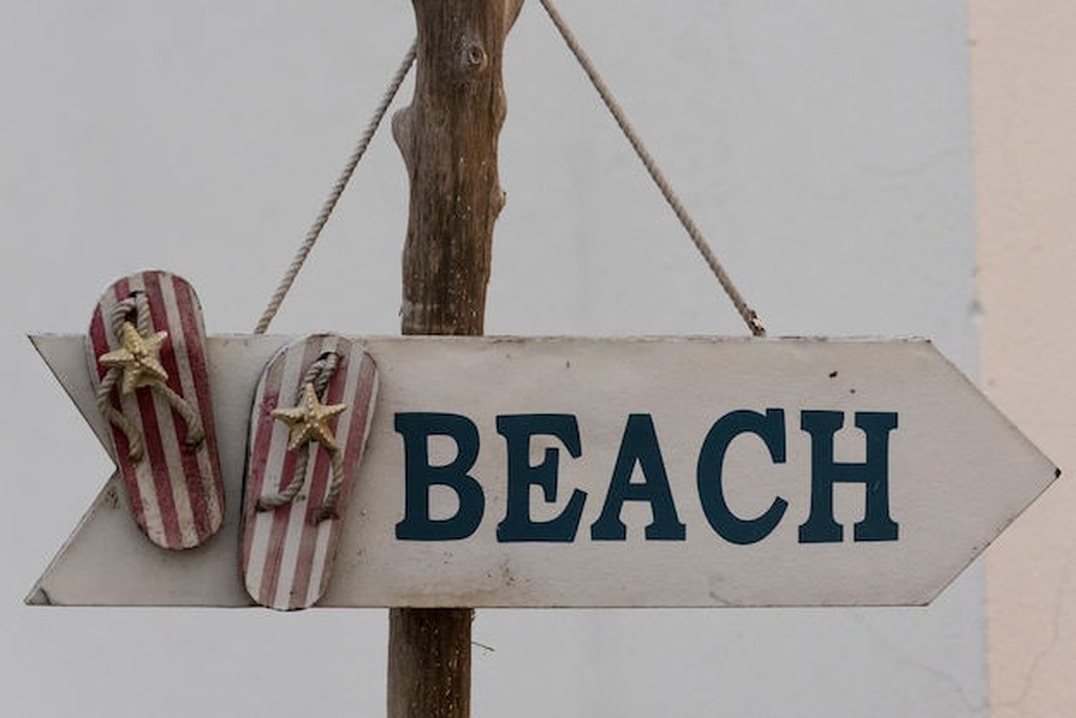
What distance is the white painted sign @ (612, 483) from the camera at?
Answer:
92.0 centimetres
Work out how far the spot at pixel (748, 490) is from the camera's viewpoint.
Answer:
92.9 centimetres
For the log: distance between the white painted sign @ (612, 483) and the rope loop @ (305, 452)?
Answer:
12.7 centimetres
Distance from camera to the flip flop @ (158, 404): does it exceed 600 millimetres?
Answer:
yes
